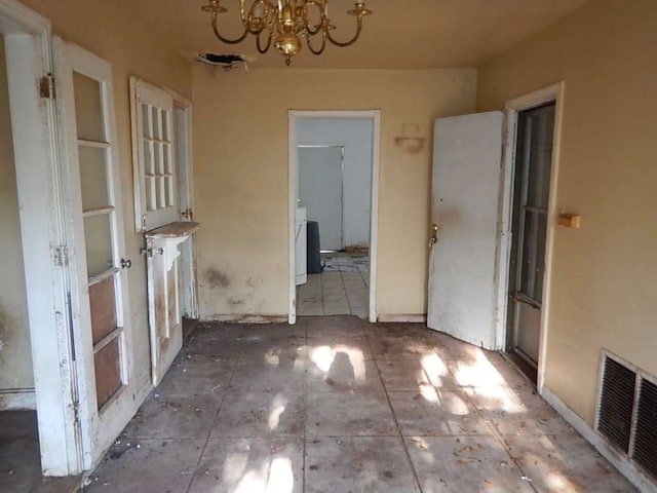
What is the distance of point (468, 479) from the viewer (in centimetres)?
230

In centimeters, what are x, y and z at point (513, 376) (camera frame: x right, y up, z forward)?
(132, -93, 344)

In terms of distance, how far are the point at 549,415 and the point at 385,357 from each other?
1.26 metres

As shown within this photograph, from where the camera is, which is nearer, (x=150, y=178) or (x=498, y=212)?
(x=150, y=178)

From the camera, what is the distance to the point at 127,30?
9.31 feet

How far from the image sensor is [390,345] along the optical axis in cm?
406

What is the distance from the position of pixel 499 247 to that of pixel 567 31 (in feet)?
5.21

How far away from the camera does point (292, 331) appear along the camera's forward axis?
4398mm

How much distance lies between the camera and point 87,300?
7.37 feet

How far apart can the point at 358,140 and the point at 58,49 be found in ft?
22.0

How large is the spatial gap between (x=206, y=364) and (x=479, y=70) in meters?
3.42

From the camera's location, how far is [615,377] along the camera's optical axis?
2412 millimetres

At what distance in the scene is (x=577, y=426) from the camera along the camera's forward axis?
2721mm

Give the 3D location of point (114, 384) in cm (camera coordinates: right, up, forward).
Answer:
(-116, -75, 261)

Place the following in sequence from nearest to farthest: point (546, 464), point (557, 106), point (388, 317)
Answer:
1. point (546, 464)
2. point (557, 106)
3. point (388, 317)

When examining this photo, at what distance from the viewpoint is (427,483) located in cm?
227

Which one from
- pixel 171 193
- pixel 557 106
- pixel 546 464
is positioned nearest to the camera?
pixel 546 464

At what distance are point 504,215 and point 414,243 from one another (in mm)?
1048

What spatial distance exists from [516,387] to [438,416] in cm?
73

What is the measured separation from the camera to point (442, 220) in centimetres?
422

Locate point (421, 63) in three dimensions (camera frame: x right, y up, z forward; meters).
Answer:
(0.80, 1.58, 4.16)

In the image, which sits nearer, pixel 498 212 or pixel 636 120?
pixel 636 120

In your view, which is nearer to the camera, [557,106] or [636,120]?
[636,120]
